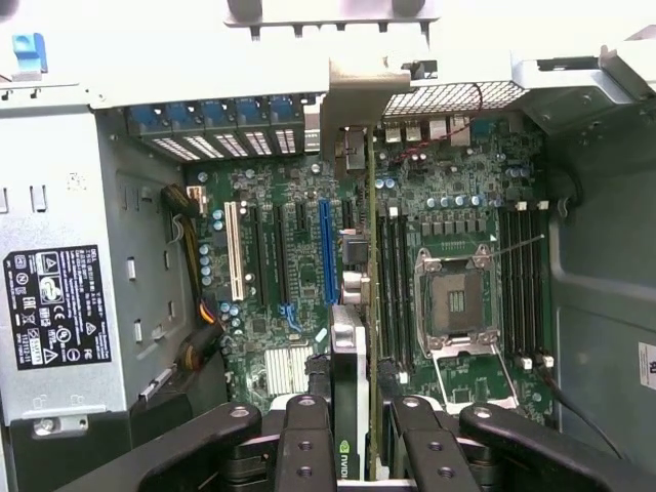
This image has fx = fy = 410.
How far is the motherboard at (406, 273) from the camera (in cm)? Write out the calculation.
Physical size ≈ 31.5 cm
Edge pixels: (202, 282), (547, 267)
Size in the image = √((547 − 202)² + (282 − 267)²) = 345 px
Depth = focal length × physical size ÷ size in the image = 410 × 31.5 ÷ 345 = 37.4 cm
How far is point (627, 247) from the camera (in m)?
0.284
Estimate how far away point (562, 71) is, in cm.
23.2
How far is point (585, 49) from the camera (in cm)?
23.4
